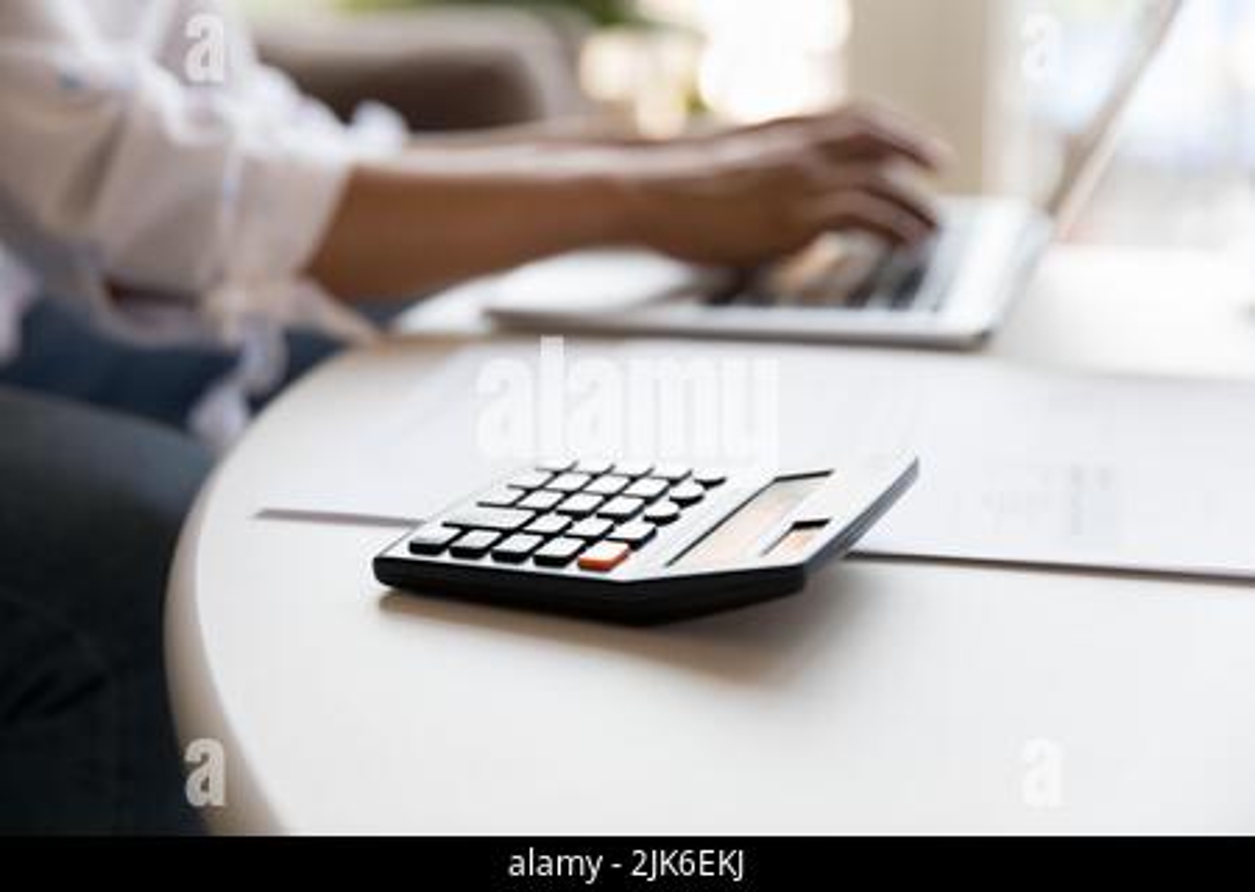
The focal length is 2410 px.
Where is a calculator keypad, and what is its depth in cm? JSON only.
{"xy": [570, 514], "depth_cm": 72.5}
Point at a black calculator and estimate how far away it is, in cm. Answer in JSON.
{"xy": [642, 536], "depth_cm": 70.8}
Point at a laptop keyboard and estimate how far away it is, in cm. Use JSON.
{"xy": [863, 274], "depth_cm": 105.3}
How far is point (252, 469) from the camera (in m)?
0.816
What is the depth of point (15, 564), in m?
0.854
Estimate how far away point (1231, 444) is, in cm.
80.8
